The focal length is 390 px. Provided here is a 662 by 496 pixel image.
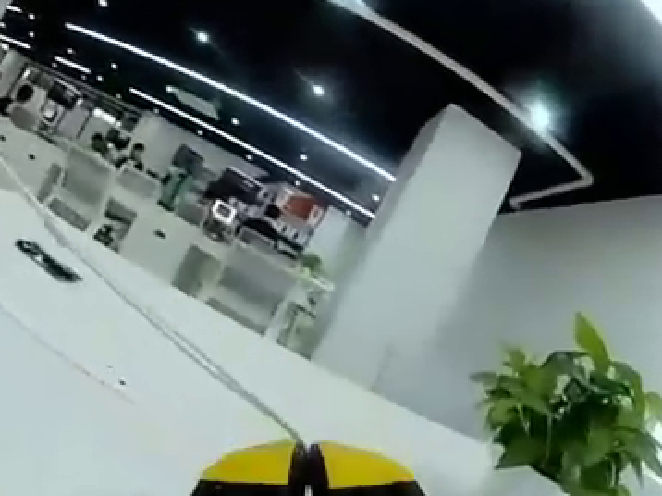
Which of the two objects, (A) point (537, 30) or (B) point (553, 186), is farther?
(B) point (553, 186)

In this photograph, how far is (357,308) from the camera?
2.629 m

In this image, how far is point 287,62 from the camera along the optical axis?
3831mm

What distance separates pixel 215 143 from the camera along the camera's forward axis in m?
4.816

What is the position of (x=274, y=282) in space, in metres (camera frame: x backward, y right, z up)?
(-2.203, -0.320, -0.193)

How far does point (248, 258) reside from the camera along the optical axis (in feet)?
7.132

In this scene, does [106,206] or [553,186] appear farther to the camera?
[553,186]

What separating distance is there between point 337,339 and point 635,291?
6.626 ft

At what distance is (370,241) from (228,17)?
108.27 inches

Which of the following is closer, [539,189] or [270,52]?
[539,189]

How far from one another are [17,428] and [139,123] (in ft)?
17.700

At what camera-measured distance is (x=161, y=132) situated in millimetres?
4759

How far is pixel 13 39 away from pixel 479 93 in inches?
241.47

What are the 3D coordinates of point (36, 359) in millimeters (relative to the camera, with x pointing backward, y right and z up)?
(-323, -319, -117)

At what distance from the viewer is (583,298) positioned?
2284mm

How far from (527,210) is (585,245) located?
115.9cm

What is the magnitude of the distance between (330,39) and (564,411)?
3473mm

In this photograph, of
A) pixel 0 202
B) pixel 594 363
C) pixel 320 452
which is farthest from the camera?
pixel 0 202

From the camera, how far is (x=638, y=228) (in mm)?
2058

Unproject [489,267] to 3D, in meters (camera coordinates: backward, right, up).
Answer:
(-3.765, 1.614, -0.179)

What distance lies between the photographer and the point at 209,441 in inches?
15.63

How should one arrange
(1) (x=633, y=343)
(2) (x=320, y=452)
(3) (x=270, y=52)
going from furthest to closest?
(3) (x=270, y=52) → (1) (x=633, y=343) → (2) (x=320, y=452)

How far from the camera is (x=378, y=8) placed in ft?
8.143
